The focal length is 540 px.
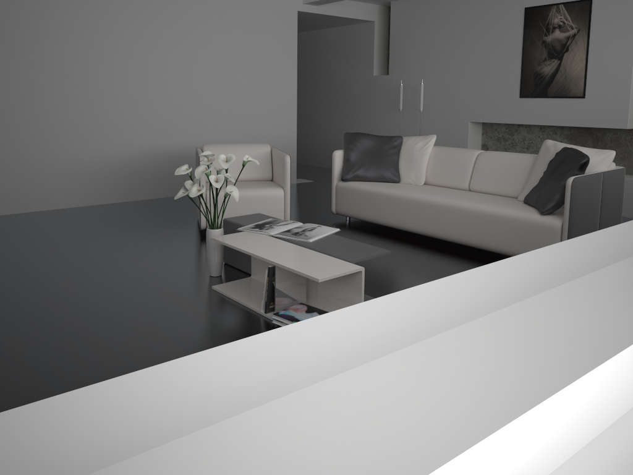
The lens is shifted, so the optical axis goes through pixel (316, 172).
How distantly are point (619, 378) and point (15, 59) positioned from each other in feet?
18.8

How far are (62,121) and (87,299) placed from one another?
2.95 metres

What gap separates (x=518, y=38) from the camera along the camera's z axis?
6.18 metres

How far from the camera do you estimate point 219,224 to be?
4.48 metres

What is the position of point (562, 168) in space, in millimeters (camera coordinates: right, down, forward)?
(1667, -24, 3683)

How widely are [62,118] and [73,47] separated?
28.2 inches

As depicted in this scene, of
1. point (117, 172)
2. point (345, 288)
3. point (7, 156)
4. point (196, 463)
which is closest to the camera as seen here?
point (196, 463)

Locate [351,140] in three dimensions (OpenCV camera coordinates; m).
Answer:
(0.33, -0.29, 5.09)

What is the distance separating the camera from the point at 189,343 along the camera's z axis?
252 centimetres

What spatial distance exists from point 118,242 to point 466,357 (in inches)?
166

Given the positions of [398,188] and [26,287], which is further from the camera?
[398,188]

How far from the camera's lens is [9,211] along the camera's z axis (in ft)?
17.2

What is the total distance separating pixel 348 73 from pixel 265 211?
4.41 meters

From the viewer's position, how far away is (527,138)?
6.49 metres

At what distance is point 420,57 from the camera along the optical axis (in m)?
7.32

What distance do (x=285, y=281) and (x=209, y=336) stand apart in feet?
1.57

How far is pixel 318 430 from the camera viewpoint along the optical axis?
1.08 ft

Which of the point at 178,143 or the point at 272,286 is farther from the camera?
the point at 178,143

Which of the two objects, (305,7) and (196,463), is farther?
(305,7)

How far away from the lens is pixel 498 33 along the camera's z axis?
20.9 feet

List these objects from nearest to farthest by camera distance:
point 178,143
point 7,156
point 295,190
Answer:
point 7,156
point 178,143
point 295,190

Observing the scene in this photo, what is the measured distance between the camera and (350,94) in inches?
333

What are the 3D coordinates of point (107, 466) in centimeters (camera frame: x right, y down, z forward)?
(-15, 21, 38)
